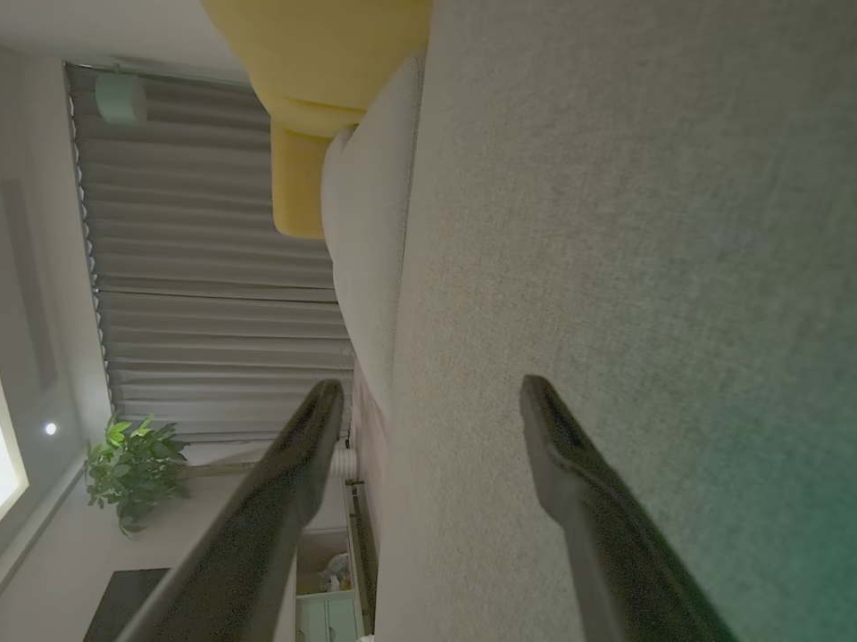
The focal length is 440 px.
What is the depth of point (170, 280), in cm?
337.6
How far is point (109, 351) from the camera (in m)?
3.46
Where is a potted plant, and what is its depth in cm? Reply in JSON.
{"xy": [133, 469], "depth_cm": 290.6}
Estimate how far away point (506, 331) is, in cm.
18.0
